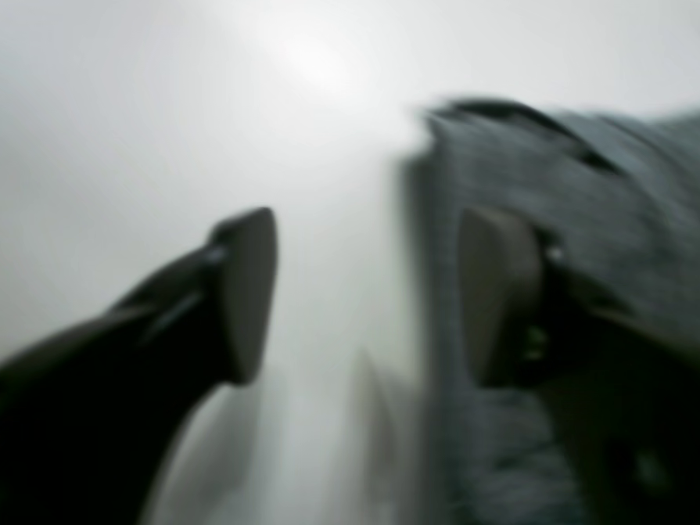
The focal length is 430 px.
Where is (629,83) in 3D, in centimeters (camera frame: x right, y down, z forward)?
(15.0, -9.6, 21.9)

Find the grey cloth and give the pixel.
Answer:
(683, 232)

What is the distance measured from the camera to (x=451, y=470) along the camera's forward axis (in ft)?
0.576

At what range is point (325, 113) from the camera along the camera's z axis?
0.196 metres

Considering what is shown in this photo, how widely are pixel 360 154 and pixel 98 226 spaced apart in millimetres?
113

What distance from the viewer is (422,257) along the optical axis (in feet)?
0.617

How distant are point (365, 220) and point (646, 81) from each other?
6.92 inches

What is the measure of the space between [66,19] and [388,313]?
0.188 metres

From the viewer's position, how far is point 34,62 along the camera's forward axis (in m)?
0.184

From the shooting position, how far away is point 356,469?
172 millimetres

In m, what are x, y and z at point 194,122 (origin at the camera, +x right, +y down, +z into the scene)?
(-0.067, -0.061, 0.188)

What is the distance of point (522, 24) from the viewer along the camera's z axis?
216 mm

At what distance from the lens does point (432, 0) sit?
21.2 centimetres

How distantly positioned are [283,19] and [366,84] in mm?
49

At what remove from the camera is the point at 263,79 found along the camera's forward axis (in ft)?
0.640
